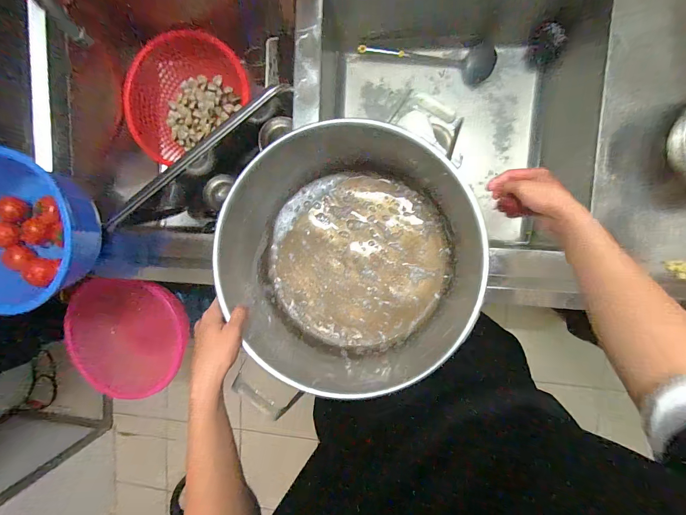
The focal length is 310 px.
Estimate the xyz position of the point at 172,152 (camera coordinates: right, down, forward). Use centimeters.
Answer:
(-49.4, -30.5, 91.0)

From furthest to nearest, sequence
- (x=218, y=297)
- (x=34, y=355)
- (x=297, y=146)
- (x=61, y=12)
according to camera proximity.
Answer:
(x=34, y=355) → (x=61, y=12) → (x=297, y=146) → (x=218, y=297)

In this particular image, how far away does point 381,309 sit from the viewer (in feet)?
1.979

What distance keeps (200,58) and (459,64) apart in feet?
2.286

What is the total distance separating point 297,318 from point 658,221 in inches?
26.77

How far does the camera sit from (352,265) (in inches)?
24.17

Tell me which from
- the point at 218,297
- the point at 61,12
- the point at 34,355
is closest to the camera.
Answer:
the point at 218,297

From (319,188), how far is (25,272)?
0.677m

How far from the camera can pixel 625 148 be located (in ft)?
1.843

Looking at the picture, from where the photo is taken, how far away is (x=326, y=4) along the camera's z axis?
0.735 m

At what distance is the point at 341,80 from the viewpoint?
824 millimetres

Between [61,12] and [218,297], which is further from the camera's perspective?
[61,12]

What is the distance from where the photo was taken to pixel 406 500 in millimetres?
339

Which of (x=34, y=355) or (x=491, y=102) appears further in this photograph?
(x=34, y=355)

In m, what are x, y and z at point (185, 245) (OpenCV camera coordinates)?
(-0.528, -0.039, 1.048)

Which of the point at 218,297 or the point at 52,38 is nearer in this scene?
the point at 218,297

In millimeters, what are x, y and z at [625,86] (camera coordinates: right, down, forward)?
(497, -301, 551)

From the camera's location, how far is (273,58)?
0.812 m

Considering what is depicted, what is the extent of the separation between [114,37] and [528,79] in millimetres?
1077

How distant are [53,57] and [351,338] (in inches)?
36.28

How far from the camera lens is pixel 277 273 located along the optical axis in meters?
0.629

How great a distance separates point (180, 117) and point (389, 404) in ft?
3.095

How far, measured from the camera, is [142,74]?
33.55 inches
